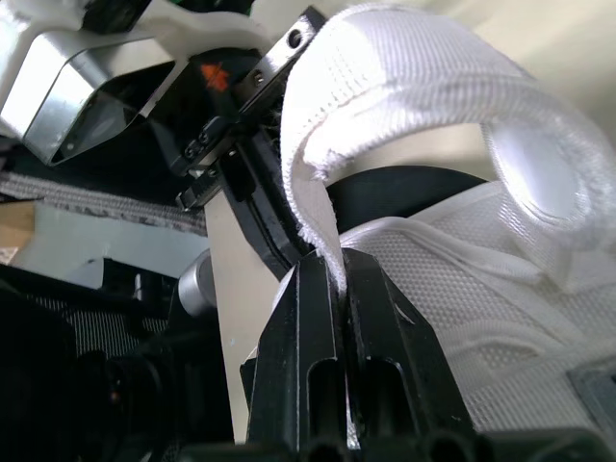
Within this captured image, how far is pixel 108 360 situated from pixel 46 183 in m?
0.498

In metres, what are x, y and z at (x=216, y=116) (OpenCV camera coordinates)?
(-0.032, -0.041, 0.129)

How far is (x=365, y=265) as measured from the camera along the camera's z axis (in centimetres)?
8.1

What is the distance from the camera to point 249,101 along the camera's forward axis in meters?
0.131

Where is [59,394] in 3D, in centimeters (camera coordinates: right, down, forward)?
(-15.6, 10.0, 22.9)

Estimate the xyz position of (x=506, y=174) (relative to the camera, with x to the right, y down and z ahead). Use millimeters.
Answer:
(47, -14, 87)

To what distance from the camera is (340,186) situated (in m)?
0.160

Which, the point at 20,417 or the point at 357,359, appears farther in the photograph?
the point at 20,417

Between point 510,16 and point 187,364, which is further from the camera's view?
point 187,364

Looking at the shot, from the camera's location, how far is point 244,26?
138 millimetres

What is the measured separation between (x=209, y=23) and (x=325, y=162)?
3.72 inches

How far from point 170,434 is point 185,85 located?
10.92 inches

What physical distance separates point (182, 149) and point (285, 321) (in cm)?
9.9

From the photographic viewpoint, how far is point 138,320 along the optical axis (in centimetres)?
53.2

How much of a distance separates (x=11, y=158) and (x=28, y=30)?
614mm

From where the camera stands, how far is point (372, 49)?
0.060 meters

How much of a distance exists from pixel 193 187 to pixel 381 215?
108mm

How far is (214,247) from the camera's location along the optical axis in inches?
9.22

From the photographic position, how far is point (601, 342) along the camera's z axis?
82 millimetres

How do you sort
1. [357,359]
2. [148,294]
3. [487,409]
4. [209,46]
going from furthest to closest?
1. [148,294]
2. [209,46]
3. [487,409]
4. [357,359]

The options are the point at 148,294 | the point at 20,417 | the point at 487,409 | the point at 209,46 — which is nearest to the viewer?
the point at 487,409

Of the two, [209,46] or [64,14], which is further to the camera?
[209,46]

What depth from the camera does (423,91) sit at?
0.188 ft
